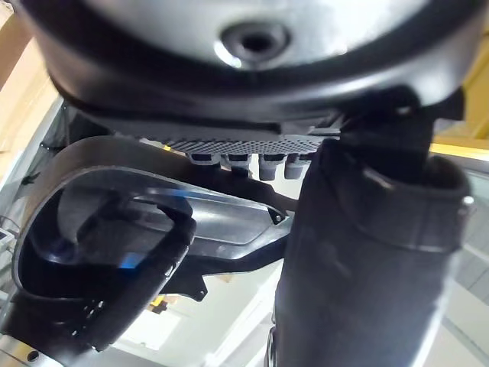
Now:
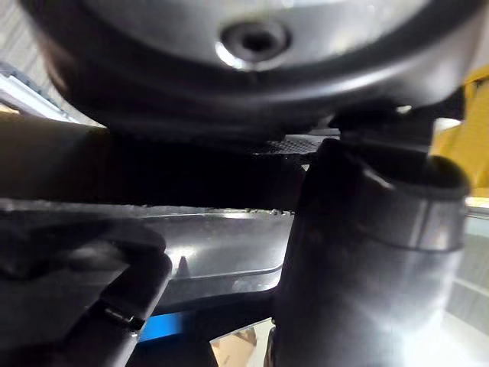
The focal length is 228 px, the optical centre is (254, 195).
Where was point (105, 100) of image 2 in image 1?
on the gripper
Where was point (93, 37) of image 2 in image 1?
on the gripper
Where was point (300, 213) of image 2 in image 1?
on the gripper
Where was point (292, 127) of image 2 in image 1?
on the gripper
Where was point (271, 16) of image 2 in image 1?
moved
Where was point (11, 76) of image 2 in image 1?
out of view
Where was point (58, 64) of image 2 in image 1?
on the gripper
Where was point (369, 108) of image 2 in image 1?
on the gripper
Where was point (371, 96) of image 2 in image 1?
on the gripper
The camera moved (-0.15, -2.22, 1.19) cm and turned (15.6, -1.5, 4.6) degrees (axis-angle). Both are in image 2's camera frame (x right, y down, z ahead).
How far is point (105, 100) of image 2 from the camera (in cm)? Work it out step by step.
In image 1: it moves with the camera, so can't triangulate
Depth ≈ 5.4 cm
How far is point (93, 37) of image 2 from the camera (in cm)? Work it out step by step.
In image 1: it moves with the camera, so can't triangulate
Depth ≈ 4.2 cm
